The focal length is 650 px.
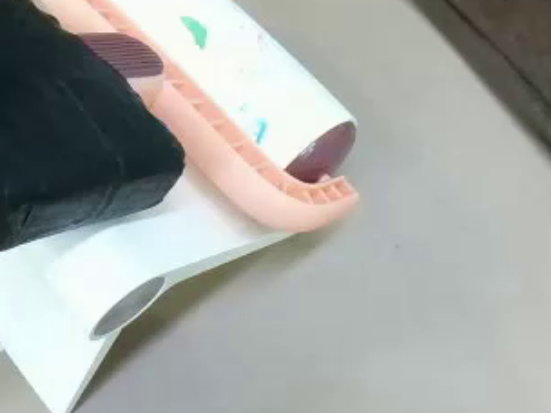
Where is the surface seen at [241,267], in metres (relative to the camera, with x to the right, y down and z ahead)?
(-0.012, 0.022, 0.242)

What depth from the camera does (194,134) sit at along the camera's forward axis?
18.0 cm

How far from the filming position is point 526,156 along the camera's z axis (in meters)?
0.259

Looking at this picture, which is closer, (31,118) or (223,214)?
(31,118)

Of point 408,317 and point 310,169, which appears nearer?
point 310,169

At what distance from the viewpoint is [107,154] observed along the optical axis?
138mm

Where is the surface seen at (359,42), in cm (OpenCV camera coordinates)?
(3.6, -7.0, 27.1)

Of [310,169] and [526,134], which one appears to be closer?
[310,169]

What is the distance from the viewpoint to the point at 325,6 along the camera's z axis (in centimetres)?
27.6

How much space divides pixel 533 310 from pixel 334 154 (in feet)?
0.334

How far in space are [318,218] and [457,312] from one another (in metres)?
0.082

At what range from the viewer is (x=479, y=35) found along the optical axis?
0.269 meters

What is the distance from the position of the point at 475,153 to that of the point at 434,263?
0.164ft

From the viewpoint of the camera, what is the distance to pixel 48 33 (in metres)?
0.153

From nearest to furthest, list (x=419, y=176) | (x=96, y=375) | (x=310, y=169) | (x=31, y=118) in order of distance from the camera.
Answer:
(x=31, y=118) < (x=310, y=169) < (x=96, y=375) < (x=419, y=176)

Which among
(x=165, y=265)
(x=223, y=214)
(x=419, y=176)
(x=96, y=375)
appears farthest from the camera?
(x=419, y=176)

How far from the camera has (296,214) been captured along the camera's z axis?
18.4 cm

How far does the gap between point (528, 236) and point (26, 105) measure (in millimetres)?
195

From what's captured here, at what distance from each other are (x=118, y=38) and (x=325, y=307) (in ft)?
0.396

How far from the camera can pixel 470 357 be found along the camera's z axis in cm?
23.5

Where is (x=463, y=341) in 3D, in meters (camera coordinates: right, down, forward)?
(0.071, 0.048, 0.236)

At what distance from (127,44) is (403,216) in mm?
124

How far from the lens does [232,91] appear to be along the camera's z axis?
0.623ft
